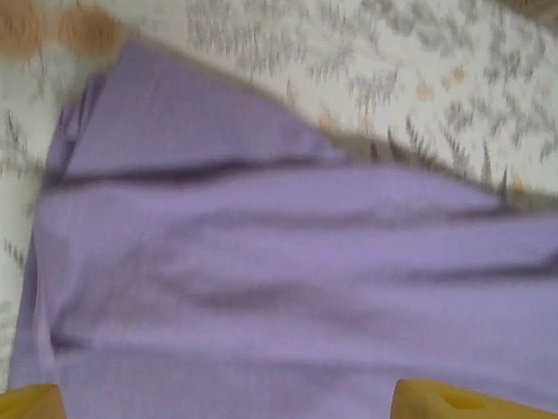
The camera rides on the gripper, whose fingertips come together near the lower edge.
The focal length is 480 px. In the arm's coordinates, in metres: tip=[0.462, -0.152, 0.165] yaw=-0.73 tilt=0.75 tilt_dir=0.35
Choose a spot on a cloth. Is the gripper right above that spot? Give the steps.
Cloth: pixel (289, 325)
Where the gripper would land: (100, 356)
Error right in the image: about 0.103 m
Error up in the image: about 0.013 m
Image right, in the arm's axes = (cos(yaw), sin(yaw)) = (cos(-0.73), sin(-0.73)) = (0.745, -0.667)
Image up, in the arm's axes = (-sin(yaw), cos(yaw)) = (0.667, 0.745)
Move = error right * image right + error up * image up = 0.103 * (0.745, -0.667) + 0.013 * (0.667, 0.745) = (0.085, -0.059) m
Target = tip + move = (0.462, -0.152) + (0.085, -0.059) = (0.547, -0.211) m
Distance to move = sqrt(0.085^2 + (-0.059)^2) = 0.103 m
Lined up (within 0.02 m)? 0.103 >= 0.02, so no
